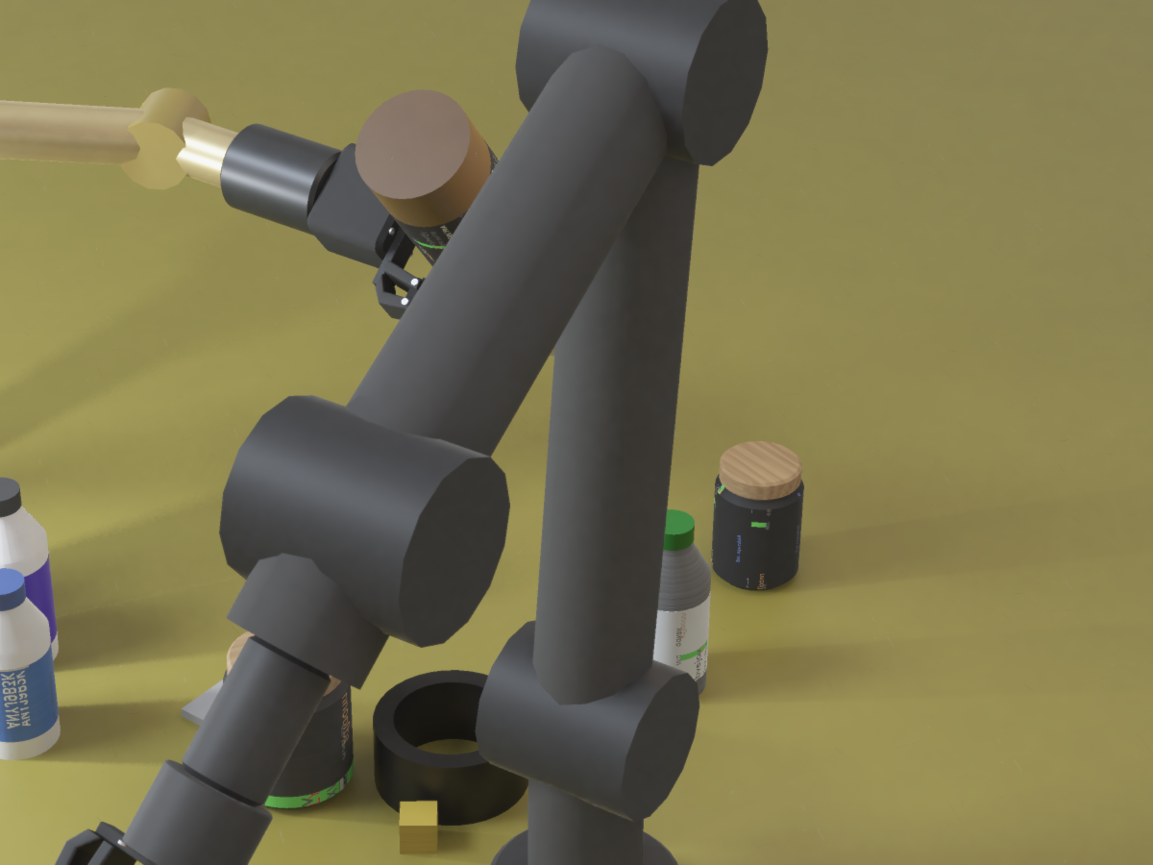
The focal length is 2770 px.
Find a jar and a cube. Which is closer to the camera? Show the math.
Jar: at (757, 516), depth ≈ 197.0 cm
Cube: at (418, 827), depth ≈ 175.1 cm
Depths: 175.1 < 197.0
Closer to the camera: cube
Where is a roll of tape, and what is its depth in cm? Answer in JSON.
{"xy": [433, 774], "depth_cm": 176.5}
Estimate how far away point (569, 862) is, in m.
1.646
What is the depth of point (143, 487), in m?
2.115
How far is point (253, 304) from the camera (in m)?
2.356
